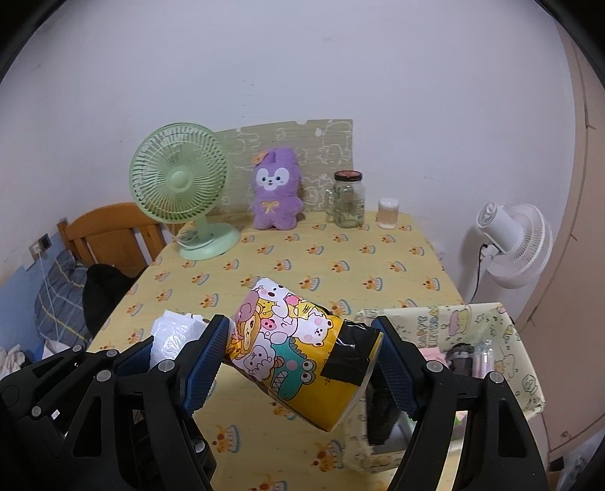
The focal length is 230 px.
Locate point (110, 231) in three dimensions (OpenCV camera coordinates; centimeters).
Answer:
(-83.5, -12.1, 76.6)

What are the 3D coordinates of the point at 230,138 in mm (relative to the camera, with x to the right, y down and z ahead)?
(-204, -354, 595)

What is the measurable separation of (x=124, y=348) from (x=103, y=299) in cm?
53.7

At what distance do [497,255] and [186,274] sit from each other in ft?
2.903

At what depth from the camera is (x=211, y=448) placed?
7.46 inches

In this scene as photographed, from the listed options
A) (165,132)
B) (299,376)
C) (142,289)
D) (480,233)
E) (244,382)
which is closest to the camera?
(299,376)

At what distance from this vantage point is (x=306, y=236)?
1.912 ft

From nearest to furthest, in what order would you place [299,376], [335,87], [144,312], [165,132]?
[299,376] → [165,132] → [144,312] → [335,87]

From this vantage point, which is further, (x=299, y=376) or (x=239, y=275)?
(x=239, y=275)

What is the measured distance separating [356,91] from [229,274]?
0.571 metres

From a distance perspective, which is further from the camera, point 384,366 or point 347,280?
point 347,280

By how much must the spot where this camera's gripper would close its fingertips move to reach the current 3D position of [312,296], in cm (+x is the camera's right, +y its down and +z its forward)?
(1.9, 2.9, 27.3)

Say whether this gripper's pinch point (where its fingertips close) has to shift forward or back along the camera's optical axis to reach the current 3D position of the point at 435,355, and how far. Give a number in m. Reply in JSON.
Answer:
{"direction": "forward", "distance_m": 0.095}

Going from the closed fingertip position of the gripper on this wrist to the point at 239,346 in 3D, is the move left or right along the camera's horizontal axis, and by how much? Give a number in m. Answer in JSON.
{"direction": "left", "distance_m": 0.031}

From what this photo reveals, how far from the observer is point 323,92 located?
1.670 ft

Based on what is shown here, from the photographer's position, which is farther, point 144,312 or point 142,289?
point 142,289

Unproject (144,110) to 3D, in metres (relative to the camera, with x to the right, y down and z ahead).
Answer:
(-0.518, -0.493, 0.522)

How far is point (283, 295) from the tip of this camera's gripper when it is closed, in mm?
24

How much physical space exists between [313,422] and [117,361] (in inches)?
3.86

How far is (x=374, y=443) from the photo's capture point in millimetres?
161

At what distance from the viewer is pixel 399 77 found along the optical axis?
45.4cm

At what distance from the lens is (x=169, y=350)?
10.6 centimetres

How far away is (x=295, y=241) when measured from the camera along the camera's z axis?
1.858 ft

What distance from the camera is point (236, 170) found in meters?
0.652

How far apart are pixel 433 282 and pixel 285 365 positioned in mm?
404

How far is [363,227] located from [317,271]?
221mm

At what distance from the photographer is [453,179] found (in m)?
0.595
